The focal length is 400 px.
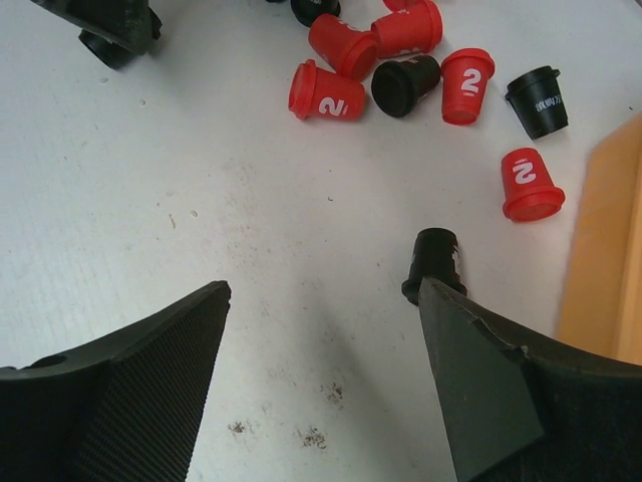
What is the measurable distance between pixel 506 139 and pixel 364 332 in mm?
176

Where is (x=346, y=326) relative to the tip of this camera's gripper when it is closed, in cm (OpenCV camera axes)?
(1.9, 3.2, 8.6)

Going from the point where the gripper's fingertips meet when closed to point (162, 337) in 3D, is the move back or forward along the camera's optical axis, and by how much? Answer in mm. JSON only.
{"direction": "back", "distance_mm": 56}

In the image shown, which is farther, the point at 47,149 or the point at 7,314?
the point at 47,149

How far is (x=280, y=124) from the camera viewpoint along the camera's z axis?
263 millimetres

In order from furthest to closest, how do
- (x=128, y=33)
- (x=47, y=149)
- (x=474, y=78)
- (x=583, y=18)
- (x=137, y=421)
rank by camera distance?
(x=583, y=18) > (x=474, y=78) > (x=47, y=149) > (x=128, y=33) > (x=137, y=421)

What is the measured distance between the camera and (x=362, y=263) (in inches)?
9.67

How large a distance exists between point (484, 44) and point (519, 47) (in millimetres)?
30

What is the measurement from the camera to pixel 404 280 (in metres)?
0.247

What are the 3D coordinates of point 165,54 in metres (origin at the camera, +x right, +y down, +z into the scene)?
(-0.108, -0.128, 0.264)

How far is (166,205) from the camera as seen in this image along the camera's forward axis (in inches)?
9.38

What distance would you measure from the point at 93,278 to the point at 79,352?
160 mm

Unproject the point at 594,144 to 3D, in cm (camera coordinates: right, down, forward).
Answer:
(20.5, -7.5, 29.5)

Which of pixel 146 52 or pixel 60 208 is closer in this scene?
pixel 60 208

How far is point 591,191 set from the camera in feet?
0.872

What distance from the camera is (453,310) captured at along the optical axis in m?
0.110

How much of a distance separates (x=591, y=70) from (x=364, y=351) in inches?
11.48

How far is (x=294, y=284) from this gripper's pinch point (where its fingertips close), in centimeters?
8.9

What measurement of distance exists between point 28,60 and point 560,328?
14.82 inches

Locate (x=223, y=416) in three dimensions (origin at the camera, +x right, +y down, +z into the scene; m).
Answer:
(-0.055, 0.094, 0.213)

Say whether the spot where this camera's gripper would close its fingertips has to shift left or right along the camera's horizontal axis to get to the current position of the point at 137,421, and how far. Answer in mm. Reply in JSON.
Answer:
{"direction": "left", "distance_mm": 33}

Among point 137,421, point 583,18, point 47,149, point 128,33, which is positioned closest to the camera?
point 137,421

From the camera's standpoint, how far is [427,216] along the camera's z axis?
0.854ft

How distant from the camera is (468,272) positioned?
0.834ft

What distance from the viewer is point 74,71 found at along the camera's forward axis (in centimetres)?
25.2

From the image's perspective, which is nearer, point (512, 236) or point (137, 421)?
point (137, 421)

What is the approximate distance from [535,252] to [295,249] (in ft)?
0.530
